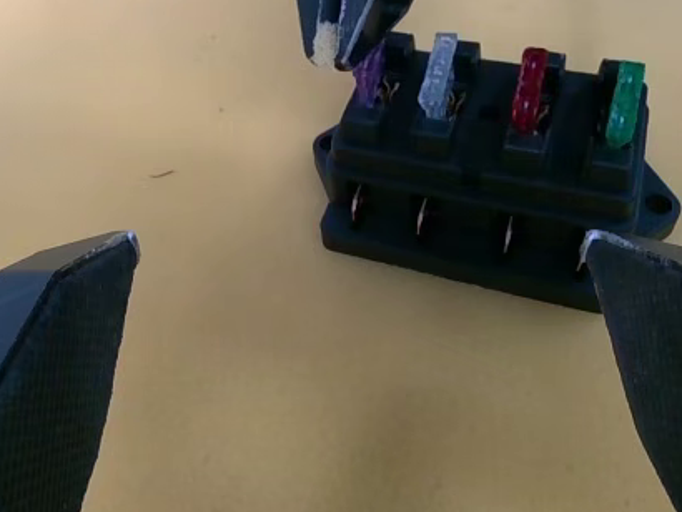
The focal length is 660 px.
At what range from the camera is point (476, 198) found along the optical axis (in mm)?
131

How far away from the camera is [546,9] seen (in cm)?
19.1

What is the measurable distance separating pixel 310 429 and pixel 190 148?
8.4cm

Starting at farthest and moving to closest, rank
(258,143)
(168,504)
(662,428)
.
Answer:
(258,143) → (168,504) → (662,428)

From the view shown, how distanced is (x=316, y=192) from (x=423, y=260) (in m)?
0.036

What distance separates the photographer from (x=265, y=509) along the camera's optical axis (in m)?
0.121

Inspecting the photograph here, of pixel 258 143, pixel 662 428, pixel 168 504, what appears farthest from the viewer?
pixel 258 143

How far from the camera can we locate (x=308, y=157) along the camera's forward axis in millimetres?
169

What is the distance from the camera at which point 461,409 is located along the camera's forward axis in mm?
130

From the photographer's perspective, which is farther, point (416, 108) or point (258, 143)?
point (258, 143)

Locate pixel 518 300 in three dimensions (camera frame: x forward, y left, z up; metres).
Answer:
(0.145, -0.038, -0.009)

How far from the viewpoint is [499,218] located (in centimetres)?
13.6

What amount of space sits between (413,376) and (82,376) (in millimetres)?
74

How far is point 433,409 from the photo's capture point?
0.131 metres

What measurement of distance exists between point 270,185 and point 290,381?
5.3cm

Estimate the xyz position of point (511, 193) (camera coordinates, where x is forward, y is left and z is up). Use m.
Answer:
(0.129, -0.033, 0.012)

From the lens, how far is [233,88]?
7.23 inches

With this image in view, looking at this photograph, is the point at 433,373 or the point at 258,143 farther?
the point at 258,143

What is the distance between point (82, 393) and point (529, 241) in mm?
95

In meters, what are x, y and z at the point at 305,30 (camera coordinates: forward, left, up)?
(0.120, 0.007, 0.042)

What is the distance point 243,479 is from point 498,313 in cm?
6.3

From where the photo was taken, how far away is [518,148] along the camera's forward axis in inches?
4.87

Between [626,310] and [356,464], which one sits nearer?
[626,310]
